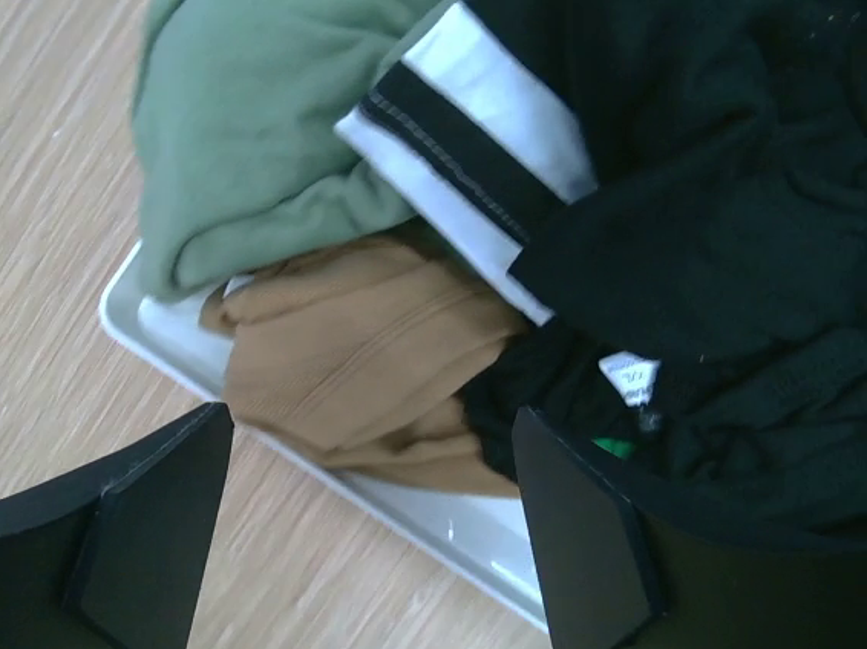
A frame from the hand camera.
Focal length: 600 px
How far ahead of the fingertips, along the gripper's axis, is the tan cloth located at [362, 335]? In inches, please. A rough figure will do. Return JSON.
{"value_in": 3}
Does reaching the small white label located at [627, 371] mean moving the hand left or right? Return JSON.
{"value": "right"}
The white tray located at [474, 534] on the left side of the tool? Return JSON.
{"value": false}
